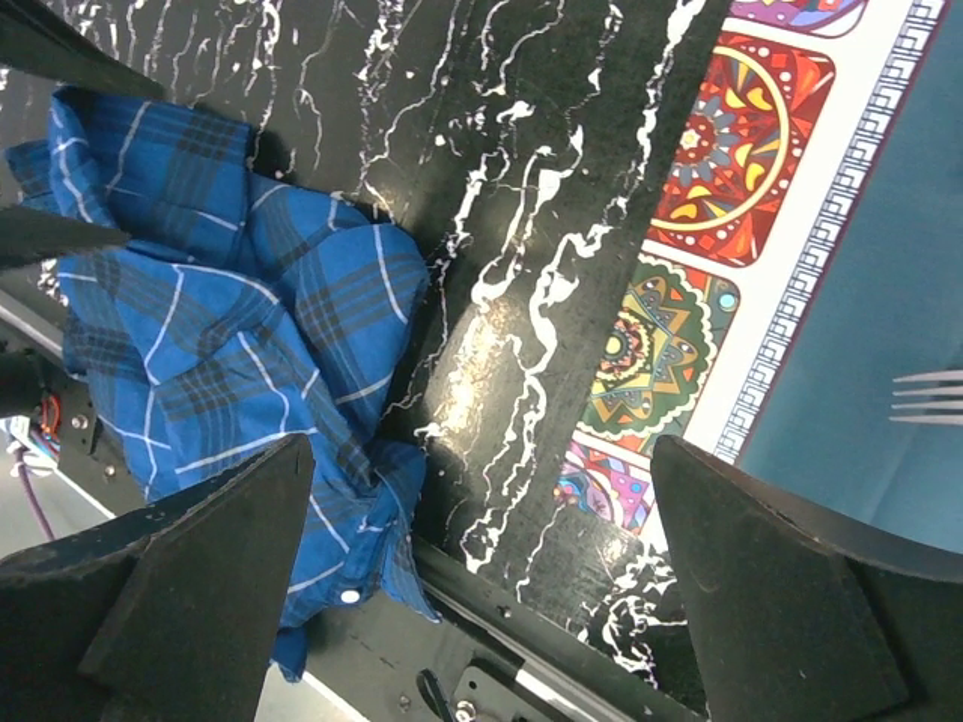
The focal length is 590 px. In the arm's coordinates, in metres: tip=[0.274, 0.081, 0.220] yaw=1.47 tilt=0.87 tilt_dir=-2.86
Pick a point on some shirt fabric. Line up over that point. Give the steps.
Shirt fabric: pixel (246, 324)
Spot straight below the gripper: (633, 373)
Gap right in the picture ≈ -0.244 m
Gap up in the picture ≈ 0.030 m
Picture right, in the arm's axes = (cos(yaw), sin(yaw)) = (cos(1.47), sin(1.47)) = (0.101, 0.995)
Picture up, in the arm's axes = (-sin(yaw), cos(yaw)) = (-0.995, 0.101)
Move = gap right × picture right + gap up × picture up = -0.244 × (0.101, 0.995) + 0.030 × (-0.995, 0.101) = (-0.054, -0.240) m
Target = tip + move = (0.274, 0.081) + (-0.054, -0.240) = (0.220, -0.159) m
Distance to move = √((-0.054)² + (-0.240)²) = 0.246 m
Lined up before the move (within 0.02 m)? 0.246 ≥ 0.02, so no
